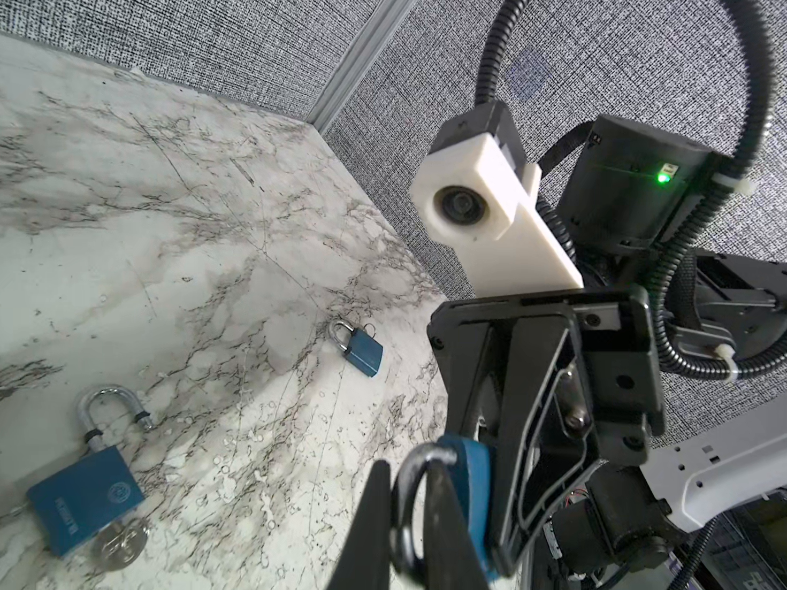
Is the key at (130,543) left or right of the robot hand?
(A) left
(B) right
A
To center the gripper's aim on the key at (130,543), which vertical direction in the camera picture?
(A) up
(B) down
B
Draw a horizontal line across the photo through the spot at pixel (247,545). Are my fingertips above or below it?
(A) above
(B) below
A
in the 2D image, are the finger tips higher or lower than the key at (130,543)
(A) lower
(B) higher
B
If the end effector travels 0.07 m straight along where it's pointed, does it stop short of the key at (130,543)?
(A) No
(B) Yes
A
